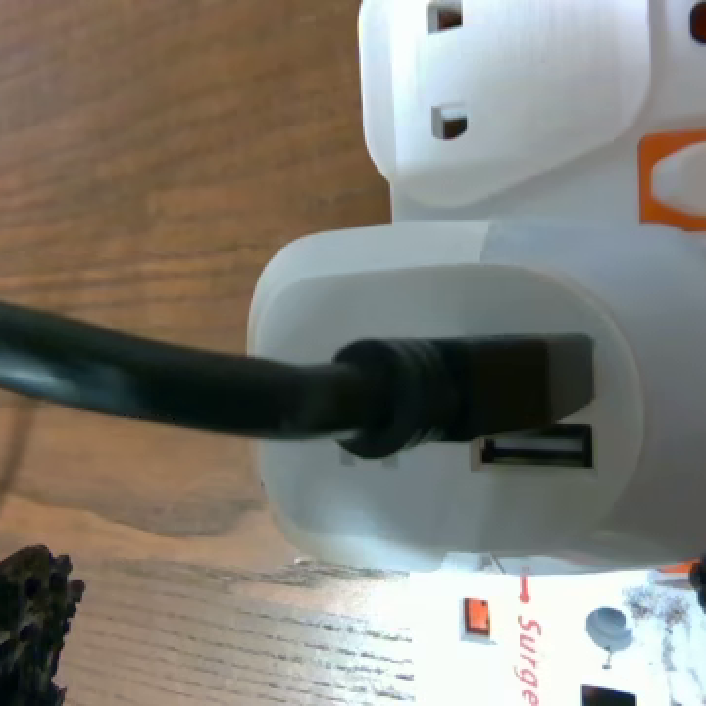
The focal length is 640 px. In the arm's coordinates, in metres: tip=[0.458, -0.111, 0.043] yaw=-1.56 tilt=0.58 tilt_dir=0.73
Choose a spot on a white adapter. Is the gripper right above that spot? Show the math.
White adapter: pixel (501, 493)
Where the gripper would land: (355, 583)
Gap right in the image ≈ 0.023 m
Gap up in the image ≈ 0.018 m
Image right, in the arm's axes = (cos(yaw), sin(yaw)) = (cos(-1.56), sin(-1.56)) = (0.011, -1.000)
Image up, in the arm's axes = (-sin(yaw), cos(yaw)) = (1.000, 0.011)
Move = gap right × image right + gap up × image up = 0.023 × (0.011, -1.000) + 0.018 × (1.000, 0.011) = (0.018, -0.023) m
Target = tip + move = (0.458, -0.111) + (0.018, -0.023) = (0.476, -0.134) m
Length of the move = √(0.018² + (-0.023)²) = 0.029 m
Lined up (within 0.02 m)? 0.029 ≥ 0.02, so no
